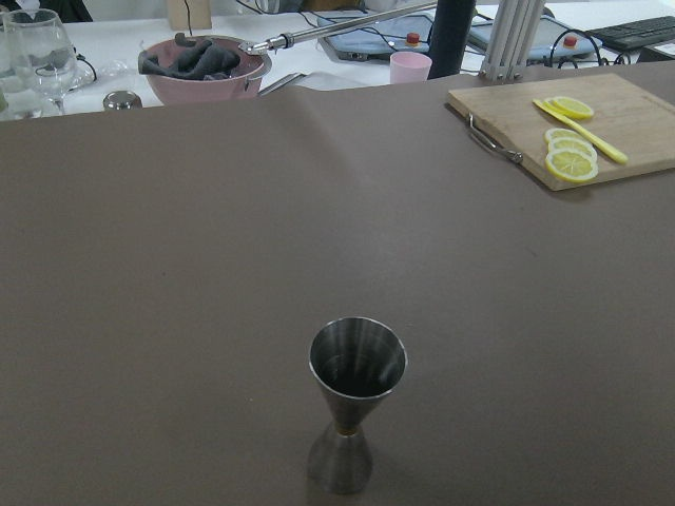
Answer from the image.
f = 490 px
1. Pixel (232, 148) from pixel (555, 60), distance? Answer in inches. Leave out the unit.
34.9
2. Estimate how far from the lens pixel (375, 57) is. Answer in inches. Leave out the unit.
42.3
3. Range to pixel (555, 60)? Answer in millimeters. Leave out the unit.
1122
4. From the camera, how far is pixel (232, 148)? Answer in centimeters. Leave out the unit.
57.8
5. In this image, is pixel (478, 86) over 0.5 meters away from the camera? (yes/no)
yes
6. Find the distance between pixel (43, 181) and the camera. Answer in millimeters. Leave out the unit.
504
